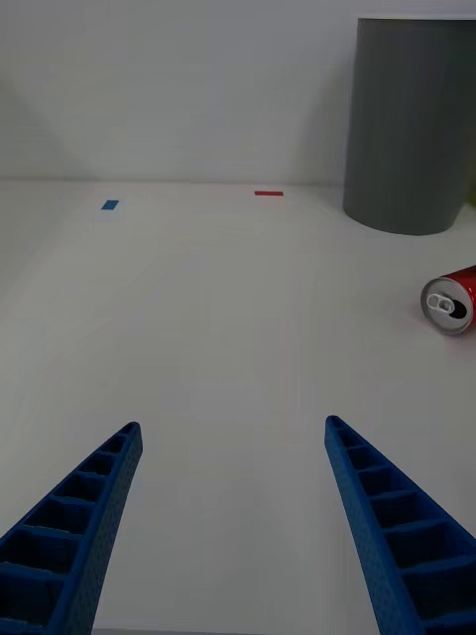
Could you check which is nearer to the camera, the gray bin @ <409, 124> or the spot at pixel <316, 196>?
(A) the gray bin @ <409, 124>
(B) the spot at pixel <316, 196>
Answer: A
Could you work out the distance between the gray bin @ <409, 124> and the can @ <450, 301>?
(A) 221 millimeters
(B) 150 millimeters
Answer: A
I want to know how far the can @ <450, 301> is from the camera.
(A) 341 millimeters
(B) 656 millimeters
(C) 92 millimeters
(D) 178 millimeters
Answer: A
